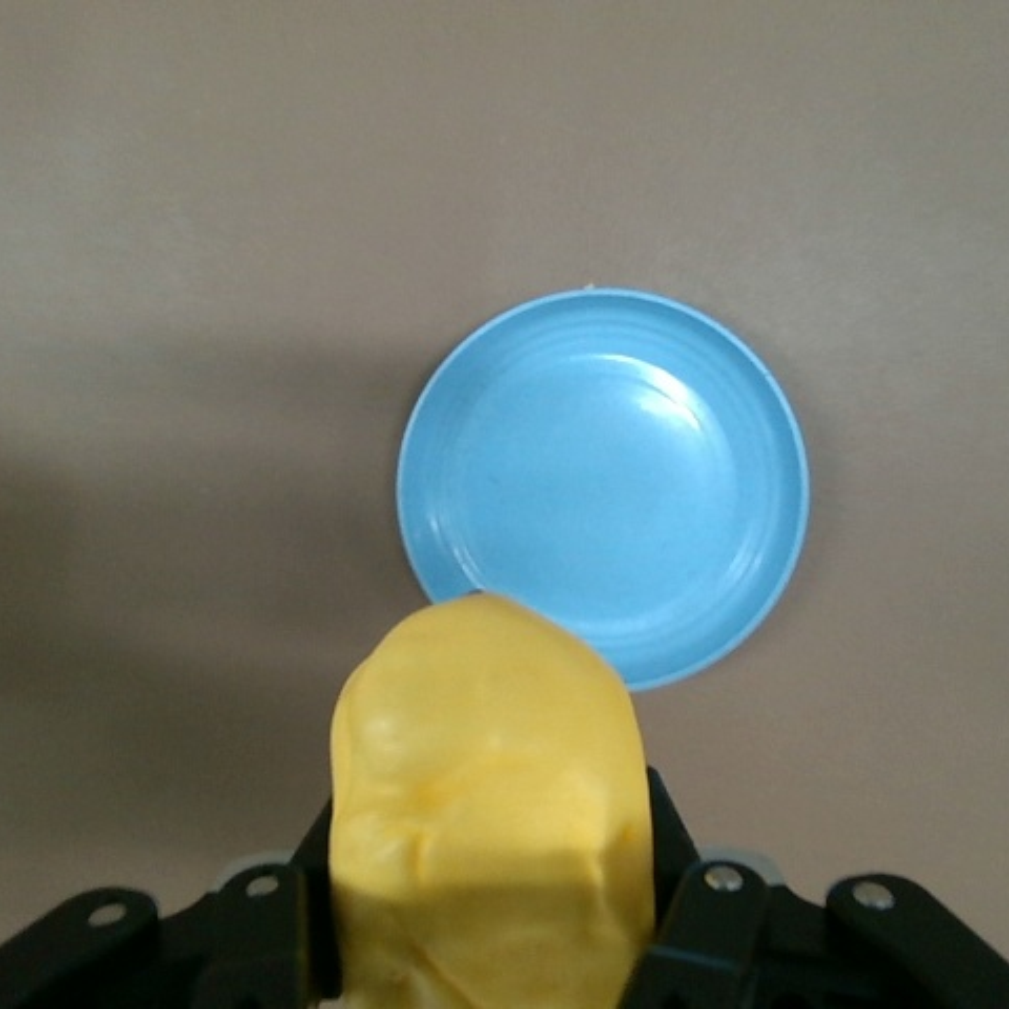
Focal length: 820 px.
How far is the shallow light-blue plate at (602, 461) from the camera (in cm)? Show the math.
Actual size ≈ 19.4 cm
Edge pixels: (424, 392), (796, 558)
Apparent size = √((796 − 424)² + (558 − 392)²) = 407 px
Depth = focal length × actual size / apparent size = 820 × 19.4 / 407 = 39.1 cm
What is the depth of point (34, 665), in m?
0.458
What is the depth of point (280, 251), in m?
0.402
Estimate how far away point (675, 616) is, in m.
0.407
